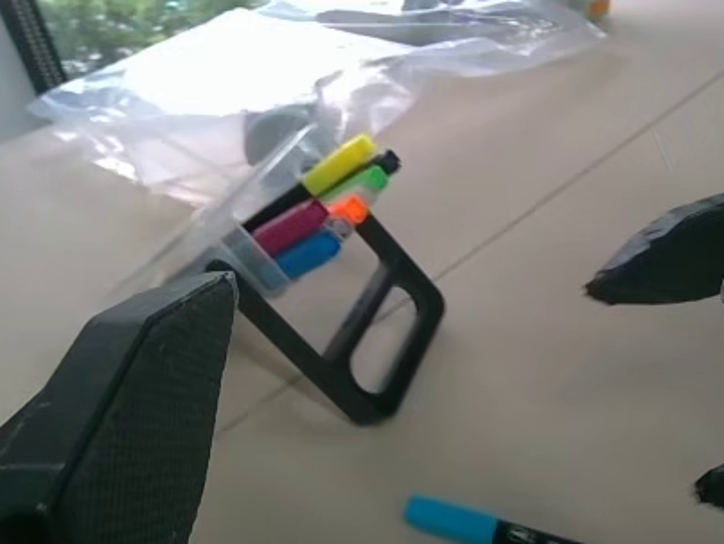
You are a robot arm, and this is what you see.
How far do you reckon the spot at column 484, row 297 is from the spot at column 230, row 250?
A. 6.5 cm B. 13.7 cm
B
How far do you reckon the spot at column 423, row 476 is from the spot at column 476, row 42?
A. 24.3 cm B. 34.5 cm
B
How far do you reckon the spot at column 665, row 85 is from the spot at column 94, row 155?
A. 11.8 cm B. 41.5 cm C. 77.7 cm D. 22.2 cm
B
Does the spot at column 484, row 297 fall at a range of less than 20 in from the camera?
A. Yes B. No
A
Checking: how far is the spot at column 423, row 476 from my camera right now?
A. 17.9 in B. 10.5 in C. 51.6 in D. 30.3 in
B
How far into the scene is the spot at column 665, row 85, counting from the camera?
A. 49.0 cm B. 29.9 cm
A
